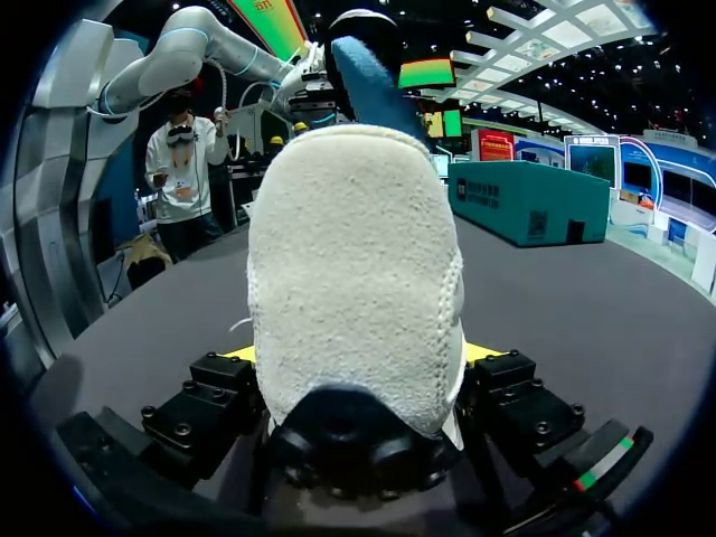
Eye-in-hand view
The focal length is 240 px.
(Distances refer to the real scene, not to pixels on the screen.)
Question: Measure how far pixel (415, 81) and pixel (514, 366) are from each other.
Answer: Pixel (514, 366) lies at a distance from pixel (415, 81) of about 7255 mm.

Question: Tell me how far into the scene pixel (415, 81) sits, measured from the camera.
Answer: In this image, the depth of pixel (415, 81) is roughly 5170 mm.

Question: Pick the nearer of pixel (181, 348) and pixel (492, 95).
Answer: The nearer to the camera, of pixel (181, 348) and pixel (492, 95), is pixel (181, 348).

